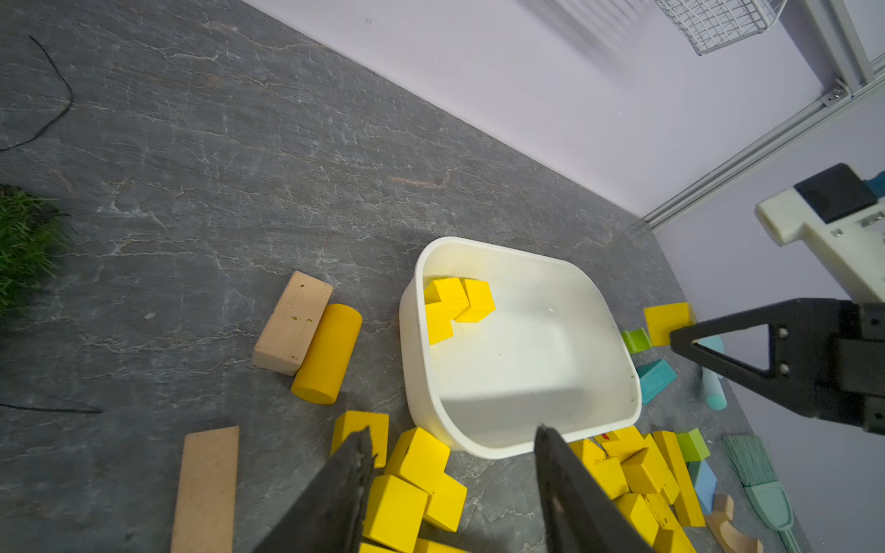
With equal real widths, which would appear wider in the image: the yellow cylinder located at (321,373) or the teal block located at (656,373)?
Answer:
the yellow cylinder
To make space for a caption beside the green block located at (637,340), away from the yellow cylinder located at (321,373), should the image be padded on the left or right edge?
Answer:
right
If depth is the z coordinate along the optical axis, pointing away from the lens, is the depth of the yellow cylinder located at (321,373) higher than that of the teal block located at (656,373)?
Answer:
no
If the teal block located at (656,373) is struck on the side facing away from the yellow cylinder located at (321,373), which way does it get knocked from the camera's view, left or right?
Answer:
left
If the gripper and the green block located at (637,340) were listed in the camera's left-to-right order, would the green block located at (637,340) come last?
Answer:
yes
